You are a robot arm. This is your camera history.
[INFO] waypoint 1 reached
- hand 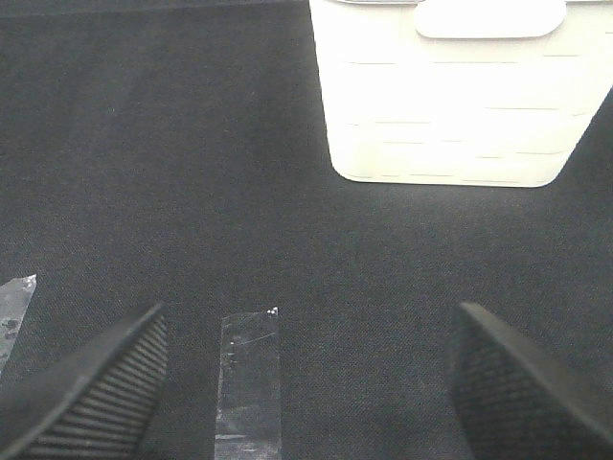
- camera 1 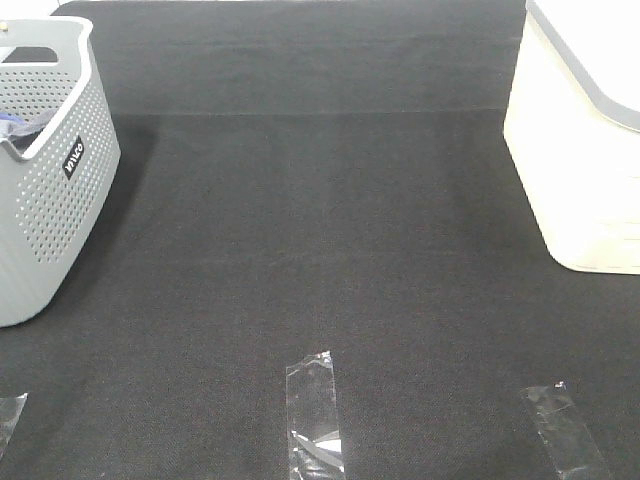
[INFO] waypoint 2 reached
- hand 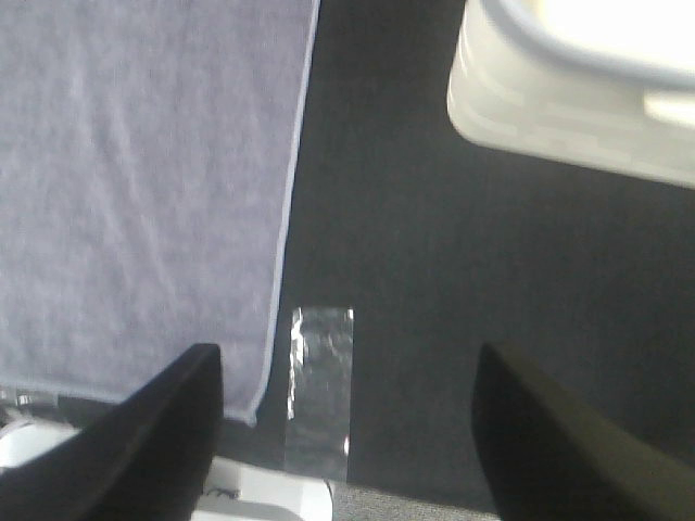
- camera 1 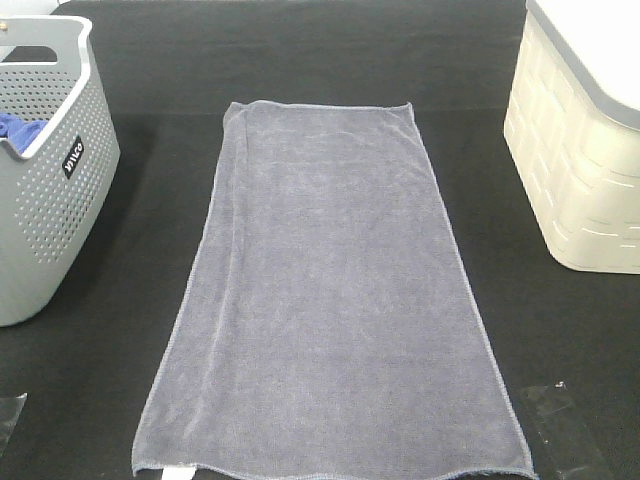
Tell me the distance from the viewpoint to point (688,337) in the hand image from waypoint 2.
38.4 cm
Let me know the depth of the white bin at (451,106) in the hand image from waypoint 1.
37.5 cm
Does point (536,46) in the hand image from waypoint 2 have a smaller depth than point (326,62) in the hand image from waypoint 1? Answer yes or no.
yes
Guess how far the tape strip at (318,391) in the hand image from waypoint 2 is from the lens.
38.8 cm
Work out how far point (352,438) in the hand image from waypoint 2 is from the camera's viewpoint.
38.5 cm
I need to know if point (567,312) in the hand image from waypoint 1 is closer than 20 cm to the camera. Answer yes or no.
no
